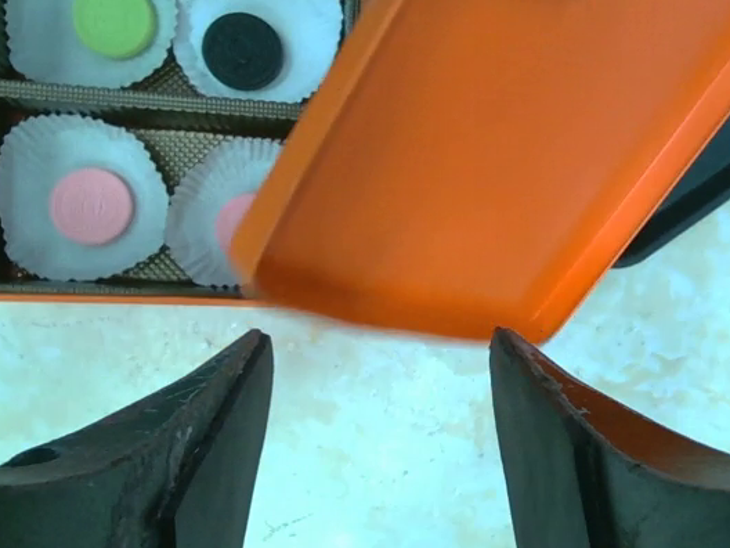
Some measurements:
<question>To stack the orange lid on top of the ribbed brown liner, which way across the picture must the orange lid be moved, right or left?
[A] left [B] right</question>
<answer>A</answer>
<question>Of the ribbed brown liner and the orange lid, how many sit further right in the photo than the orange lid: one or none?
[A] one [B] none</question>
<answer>B</answer>
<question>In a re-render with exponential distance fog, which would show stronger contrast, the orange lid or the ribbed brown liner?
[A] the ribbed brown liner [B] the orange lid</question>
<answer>B</answer>
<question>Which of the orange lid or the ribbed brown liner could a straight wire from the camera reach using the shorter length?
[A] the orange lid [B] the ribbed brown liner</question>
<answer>A</answer>
